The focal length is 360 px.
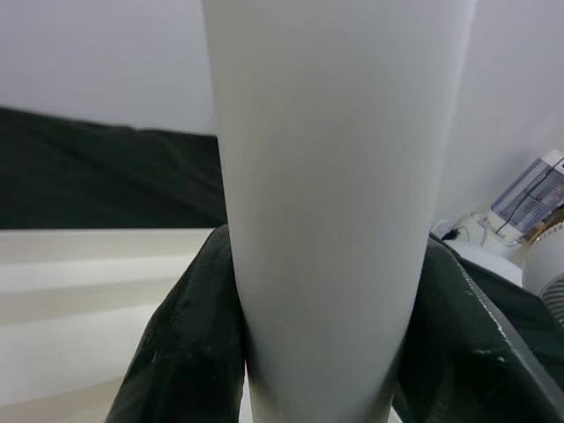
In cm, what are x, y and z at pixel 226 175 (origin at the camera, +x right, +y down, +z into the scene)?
(-1.0, -0.6, 5.9)

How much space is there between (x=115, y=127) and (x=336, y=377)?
1.538 feet

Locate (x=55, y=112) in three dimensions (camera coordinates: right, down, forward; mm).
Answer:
(-252, -107, 390)

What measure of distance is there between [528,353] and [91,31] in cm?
44.1

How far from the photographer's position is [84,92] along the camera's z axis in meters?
0.395

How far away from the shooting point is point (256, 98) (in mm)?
57

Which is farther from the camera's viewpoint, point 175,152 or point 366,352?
point 175,152

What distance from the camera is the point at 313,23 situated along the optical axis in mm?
50

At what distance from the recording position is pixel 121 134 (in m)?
0.454

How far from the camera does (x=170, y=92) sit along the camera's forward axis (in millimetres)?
452

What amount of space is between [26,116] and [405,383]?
1.519ft

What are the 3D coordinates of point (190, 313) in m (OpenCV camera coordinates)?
(-0.015, 0.016, 0.057)

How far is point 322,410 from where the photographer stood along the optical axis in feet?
0.212

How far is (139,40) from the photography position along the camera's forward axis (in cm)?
39.5

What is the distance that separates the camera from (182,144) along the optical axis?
51.8cm

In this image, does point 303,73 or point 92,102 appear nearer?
point 303,73

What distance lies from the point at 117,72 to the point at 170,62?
62 millimetres

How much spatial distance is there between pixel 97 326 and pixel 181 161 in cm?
30.4

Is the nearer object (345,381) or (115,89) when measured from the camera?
(345,381)

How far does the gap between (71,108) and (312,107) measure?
1.416 feet

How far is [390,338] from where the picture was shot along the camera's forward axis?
0.200 feet
